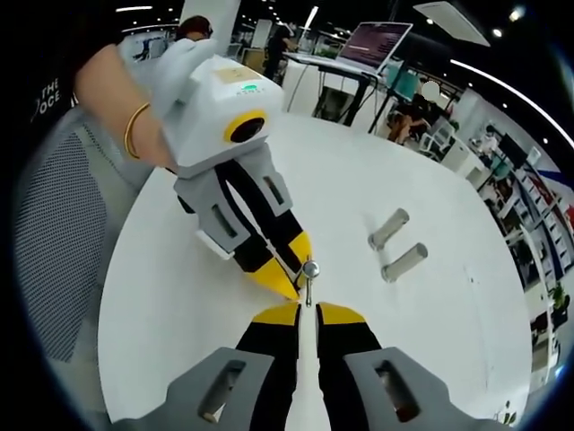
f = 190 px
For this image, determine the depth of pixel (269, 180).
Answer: ~150 mm
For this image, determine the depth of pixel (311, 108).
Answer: ~1823 mm
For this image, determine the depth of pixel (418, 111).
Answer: ~1607 mm
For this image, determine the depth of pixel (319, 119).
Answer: ~474 mm
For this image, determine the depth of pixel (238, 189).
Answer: ~151 mm
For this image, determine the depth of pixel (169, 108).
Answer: ~72 mm
